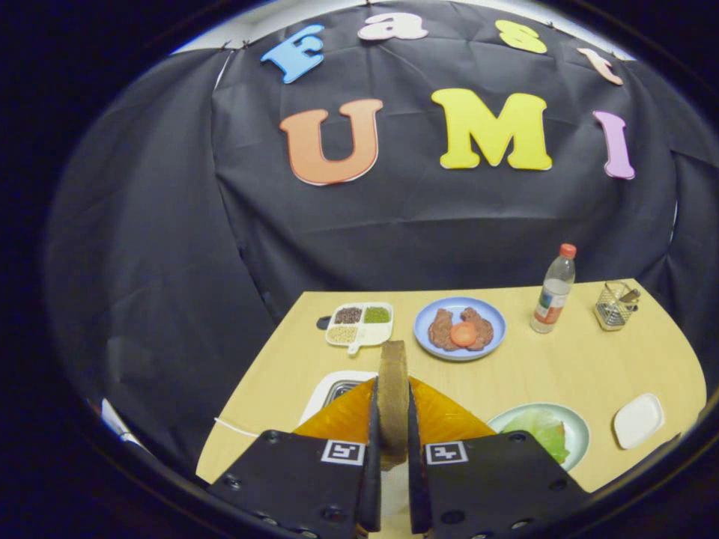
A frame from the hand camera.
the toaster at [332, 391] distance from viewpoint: 9.1in
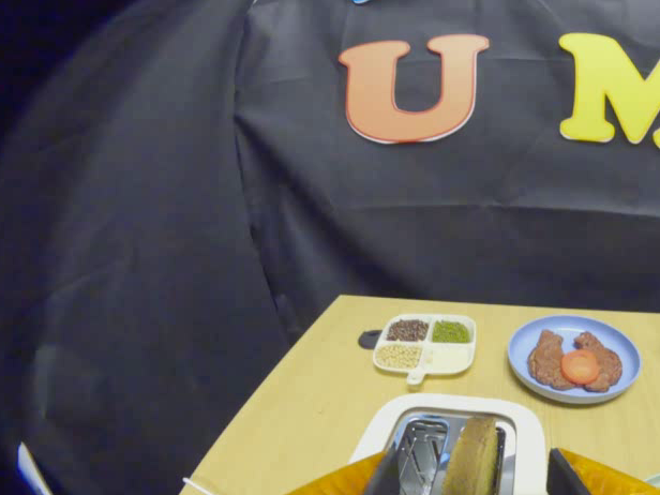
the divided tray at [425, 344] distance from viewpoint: 19.5in
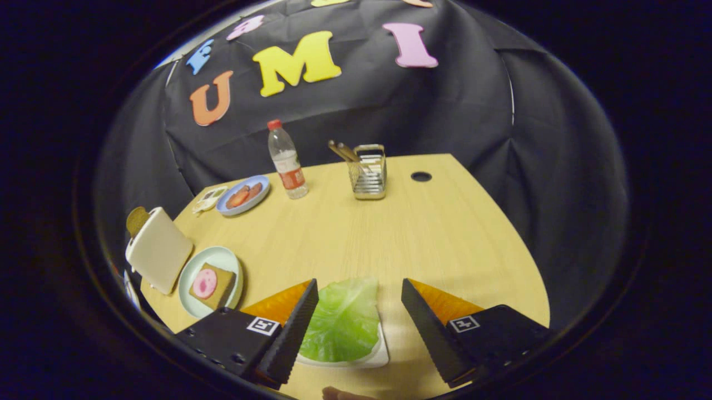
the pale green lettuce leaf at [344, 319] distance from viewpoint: 6.5in
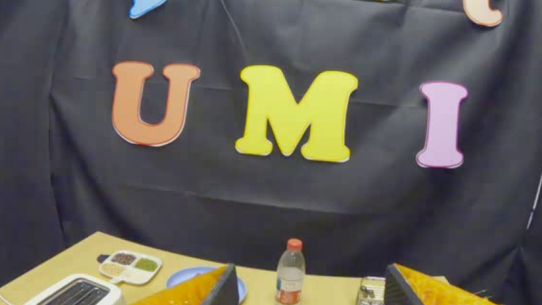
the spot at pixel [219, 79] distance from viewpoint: 37.8in
